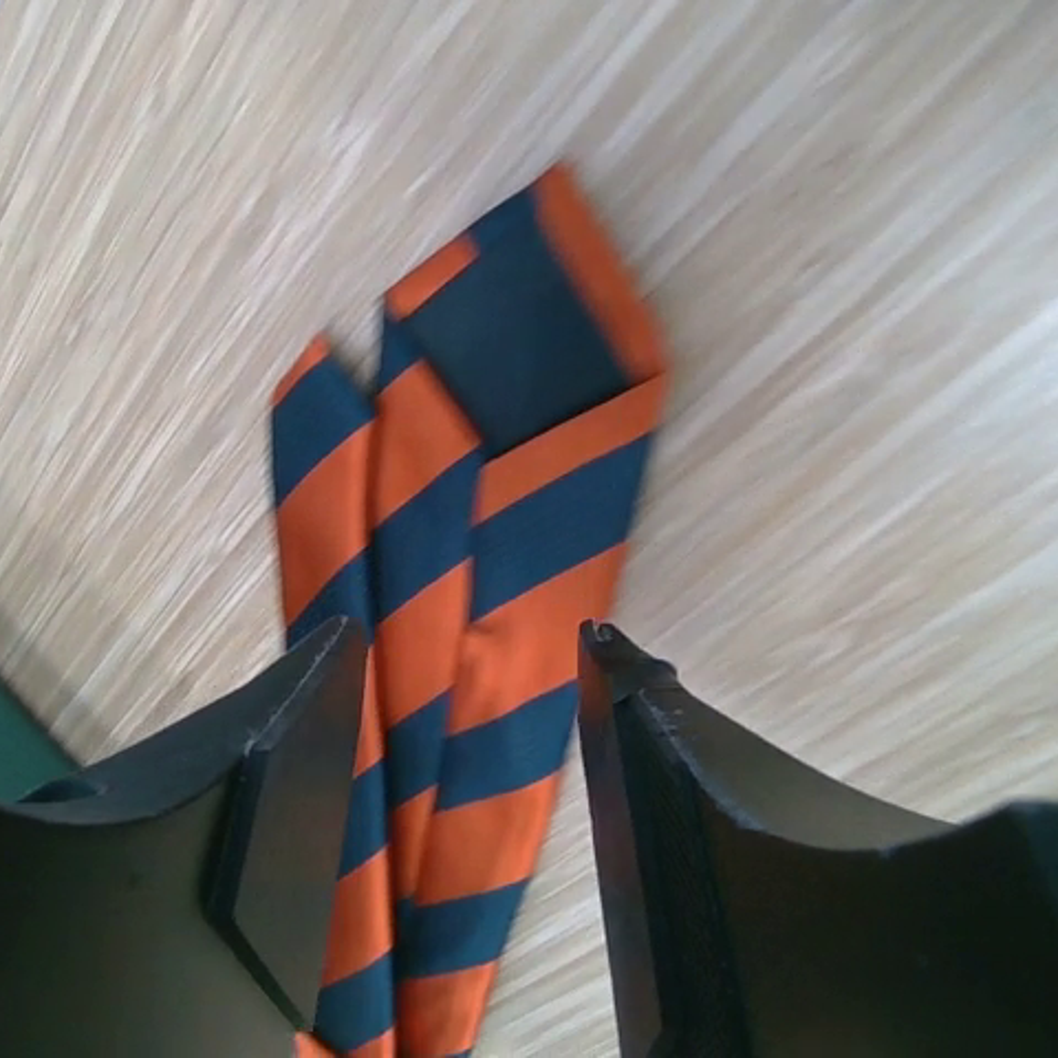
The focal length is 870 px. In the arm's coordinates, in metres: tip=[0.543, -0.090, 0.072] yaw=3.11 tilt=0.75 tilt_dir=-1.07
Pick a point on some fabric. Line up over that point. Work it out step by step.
Fabric: pixel (452, 508)
Spot straight below the gripper: (563, 562)
Error right in the image ≈ -0.026 m
Error up in the image ≈ 0.009 m
Image right, in the arm's axes = (cos(yaw), sin(yaw)) = (cos(3.11), sin(3.11)) = (-1.000, 0.032)
Image up, in the arm's axes = (-sin(yaw), cos(yaw)) = (-0.032, -1.000)
Move = error right × image right + error up × image up = -0.026 × (-1.000, 0.032) + 0.009 × (-0.032, -1.000) = (0.026, -0.010) m
Target = tip + move = (0.543, -0.090) + (0.026, -0.010) = (0.569, -0.100) m
Distance to move = √(0.026² + (-0.010)²) = 0.028 m
Lined up already (within 0.02 m)? 0.028 ≥ 0.02, so no
